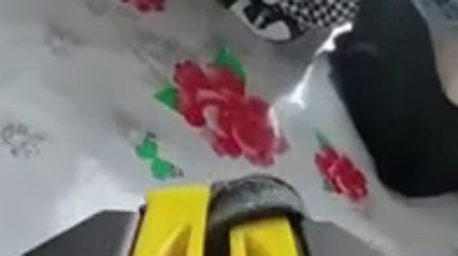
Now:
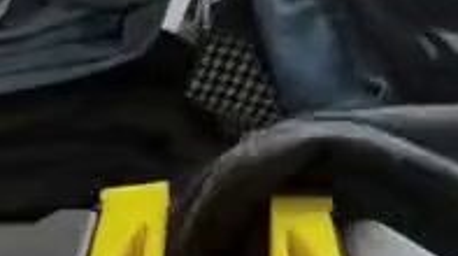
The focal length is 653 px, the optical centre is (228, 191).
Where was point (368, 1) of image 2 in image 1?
out of view
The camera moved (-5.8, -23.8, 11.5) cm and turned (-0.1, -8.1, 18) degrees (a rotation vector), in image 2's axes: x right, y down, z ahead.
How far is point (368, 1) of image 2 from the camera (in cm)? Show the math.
In image 1: out of view, so can't triangulate
Depth by eye ≈ 49.3 cm
